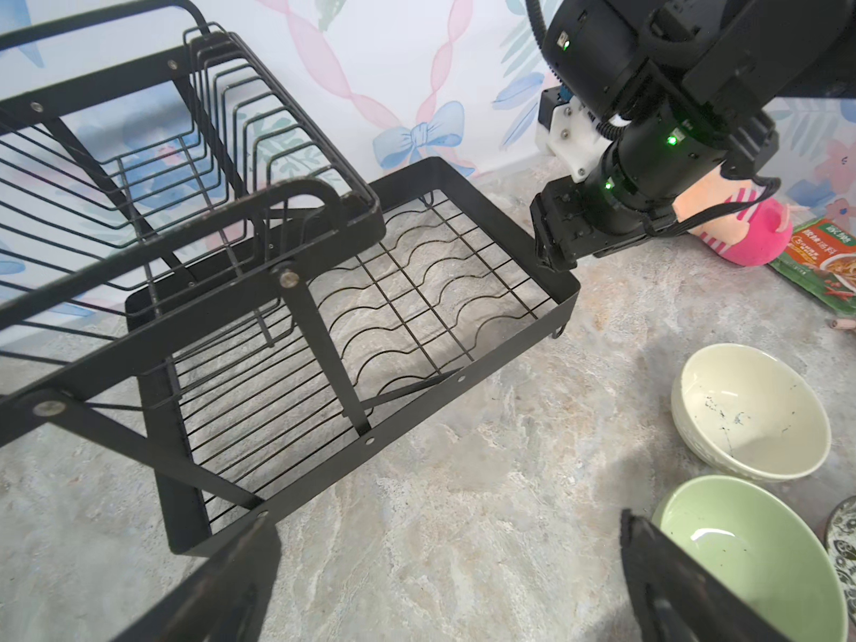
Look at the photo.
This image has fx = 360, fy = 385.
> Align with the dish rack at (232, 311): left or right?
Left, as far as I can tell.
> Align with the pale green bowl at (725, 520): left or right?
Right, as far as I can tell.
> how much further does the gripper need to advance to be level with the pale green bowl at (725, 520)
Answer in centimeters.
Still 13.9 cm.
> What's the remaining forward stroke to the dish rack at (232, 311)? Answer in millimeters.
Still 89 mm.
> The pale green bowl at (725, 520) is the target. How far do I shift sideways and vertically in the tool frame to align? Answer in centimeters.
Move 23.2 cm to the right and 18.6 cm down.
